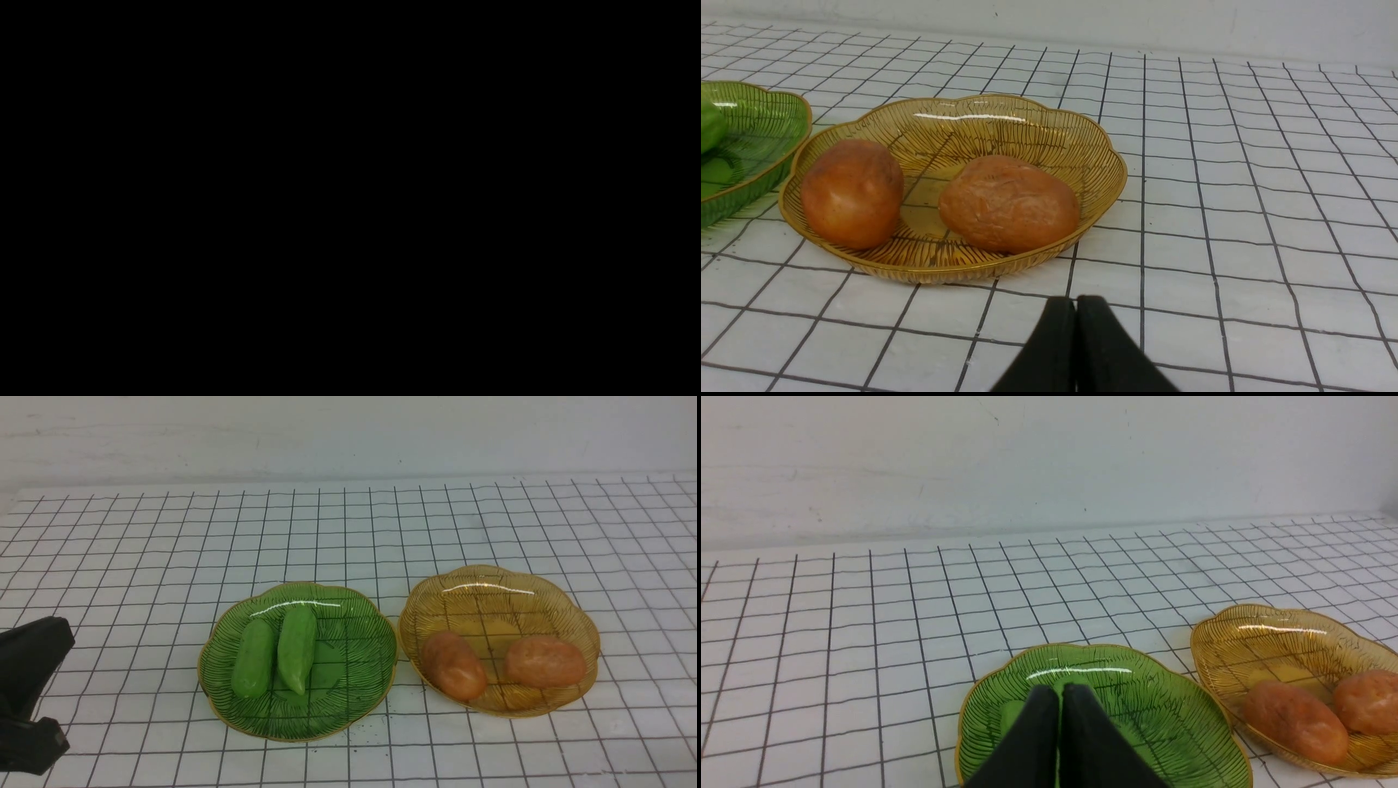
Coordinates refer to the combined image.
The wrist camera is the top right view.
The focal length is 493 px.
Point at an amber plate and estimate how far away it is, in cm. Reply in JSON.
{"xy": [1027, 131], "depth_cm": 46.3}
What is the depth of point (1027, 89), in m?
0.600
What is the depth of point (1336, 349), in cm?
29.1
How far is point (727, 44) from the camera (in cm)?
69.7
